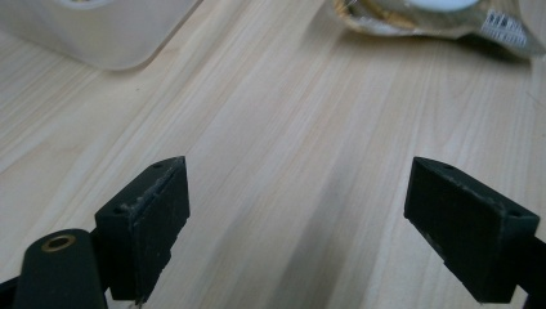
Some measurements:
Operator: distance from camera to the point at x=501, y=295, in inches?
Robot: Approximately 2.6 inches
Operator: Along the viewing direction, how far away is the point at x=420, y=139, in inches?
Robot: Approximately 6.3 inches
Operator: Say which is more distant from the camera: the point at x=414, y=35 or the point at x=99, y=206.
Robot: The point at x=414, y=35
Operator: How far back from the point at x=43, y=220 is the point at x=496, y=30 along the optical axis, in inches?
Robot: Approximately 1.9 inches
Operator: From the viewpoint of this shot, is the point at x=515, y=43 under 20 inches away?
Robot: Yes
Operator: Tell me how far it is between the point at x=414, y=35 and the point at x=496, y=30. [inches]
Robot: Approximately 1.9 inches
